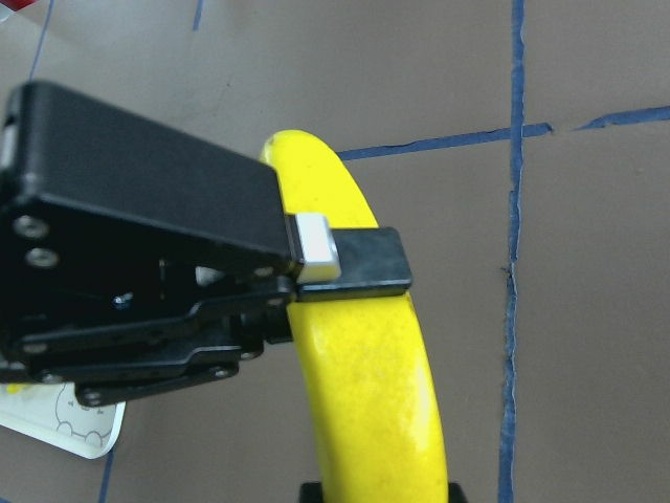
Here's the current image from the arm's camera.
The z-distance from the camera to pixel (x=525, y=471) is 0.32 metres.
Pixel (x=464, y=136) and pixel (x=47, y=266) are 0.35 metres apart.
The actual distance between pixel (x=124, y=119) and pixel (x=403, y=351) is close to 0.10 metres.
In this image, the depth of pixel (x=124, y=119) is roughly 0.11 metres.
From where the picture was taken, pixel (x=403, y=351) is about 0.14 metres away.
